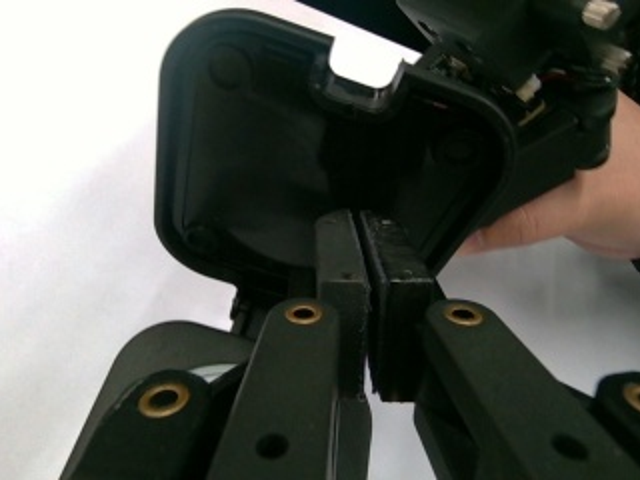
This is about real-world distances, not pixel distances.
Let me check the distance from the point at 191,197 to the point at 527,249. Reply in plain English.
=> Just about 10.2 inches.
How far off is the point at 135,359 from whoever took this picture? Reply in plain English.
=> It's about 4.5 inches away.
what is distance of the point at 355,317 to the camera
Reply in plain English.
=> 3.3 inches.
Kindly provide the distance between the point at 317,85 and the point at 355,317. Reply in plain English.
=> About 1.8 inches.
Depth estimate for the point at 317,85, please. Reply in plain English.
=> Approximately 3.3 inches.
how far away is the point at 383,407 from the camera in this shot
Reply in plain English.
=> It's about 8.3 inches away.
